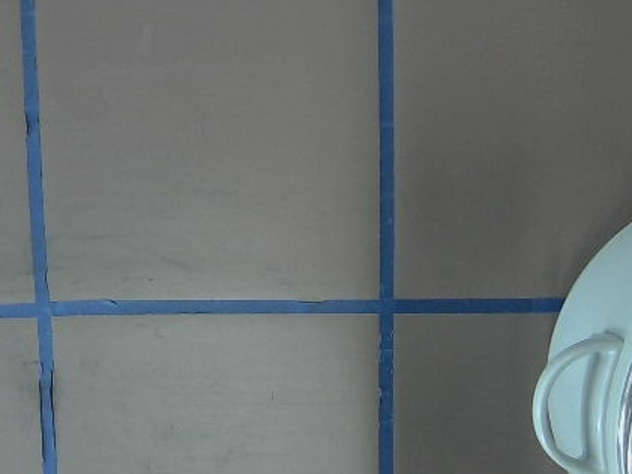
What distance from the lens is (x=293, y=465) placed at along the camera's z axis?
0.482 meters

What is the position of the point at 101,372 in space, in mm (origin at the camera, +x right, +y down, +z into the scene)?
(-152, 96, 484)

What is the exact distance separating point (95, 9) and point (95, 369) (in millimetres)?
248

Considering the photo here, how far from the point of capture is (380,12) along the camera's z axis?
0.463 meters

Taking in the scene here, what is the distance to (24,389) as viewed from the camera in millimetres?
487

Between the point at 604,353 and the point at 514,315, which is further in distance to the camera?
the point at 514,315

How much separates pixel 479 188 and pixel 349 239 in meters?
0.093

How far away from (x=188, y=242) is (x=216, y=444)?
14.5 cm

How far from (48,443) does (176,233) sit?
17.9 cm

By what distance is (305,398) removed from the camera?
0.479 metres

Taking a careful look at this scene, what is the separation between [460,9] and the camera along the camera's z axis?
18.14 inches

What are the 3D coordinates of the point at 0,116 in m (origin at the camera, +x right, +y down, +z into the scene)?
(-0.218, -0.083, 0.477)

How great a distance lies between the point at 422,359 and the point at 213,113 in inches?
8.63

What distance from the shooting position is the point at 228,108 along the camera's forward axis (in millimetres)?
470

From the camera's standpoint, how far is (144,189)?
476 millimetres

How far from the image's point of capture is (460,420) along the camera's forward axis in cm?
47.5

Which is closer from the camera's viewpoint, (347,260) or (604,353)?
(604,353)

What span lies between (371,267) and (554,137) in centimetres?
14.7

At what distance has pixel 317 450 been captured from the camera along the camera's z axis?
0.480m

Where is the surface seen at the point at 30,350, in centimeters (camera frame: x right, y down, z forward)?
(-20.3, 8.1, 48.6)
